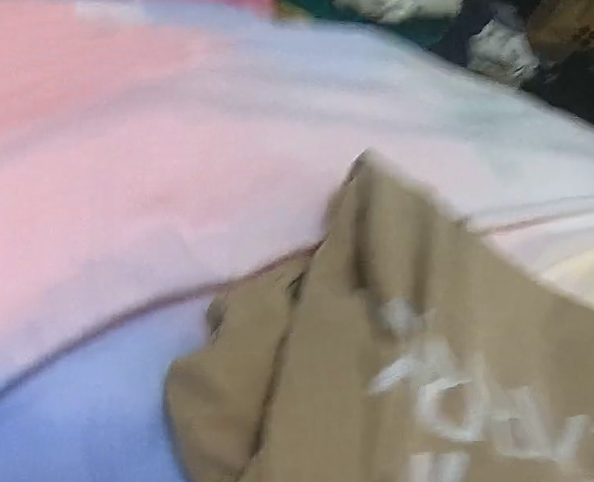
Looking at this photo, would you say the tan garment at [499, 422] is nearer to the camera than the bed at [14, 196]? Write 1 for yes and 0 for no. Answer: 1
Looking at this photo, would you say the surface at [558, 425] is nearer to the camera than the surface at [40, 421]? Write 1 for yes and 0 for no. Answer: 0
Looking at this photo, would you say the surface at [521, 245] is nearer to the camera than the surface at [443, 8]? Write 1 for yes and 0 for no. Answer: 1
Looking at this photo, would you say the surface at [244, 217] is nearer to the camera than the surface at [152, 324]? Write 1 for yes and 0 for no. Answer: 0
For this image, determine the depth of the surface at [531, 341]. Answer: 256 mm
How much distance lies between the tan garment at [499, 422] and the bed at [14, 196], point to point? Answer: 224 mm
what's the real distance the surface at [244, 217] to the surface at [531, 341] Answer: 142 mm
